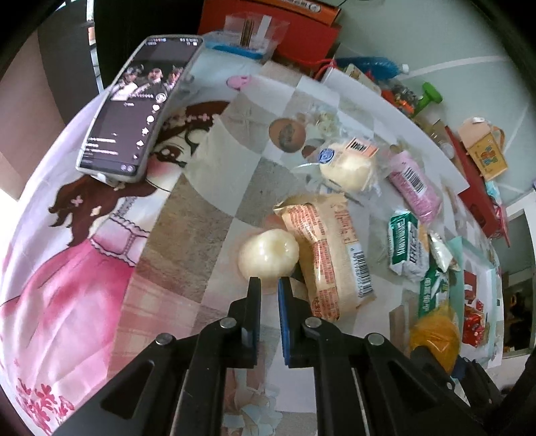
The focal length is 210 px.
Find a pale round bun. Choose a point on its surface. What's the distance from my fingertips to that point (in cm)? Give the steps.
Where the fingertips would meet: at (266, 284), depth ~ 13.1 cm
Pale round bun: at (268, 252), depth ~ 11.6 cm
Forward = object depth - fingertip depth = 11.6 - 13.1 = -1.5 cm
Right of the fingertips ~ 0.1 cm
Down from the fingertips ~ -2.3 cm
Total distance = sqrt(forward**2 + right**2 + down**2) = sqrt((-1.5)**2 + 0.1**2 + (-2.3)**2) = 2.7 cm
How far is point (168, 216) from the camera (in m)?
0.110
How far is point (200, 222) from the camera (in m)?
0.135
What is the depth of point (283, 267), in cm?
11.7
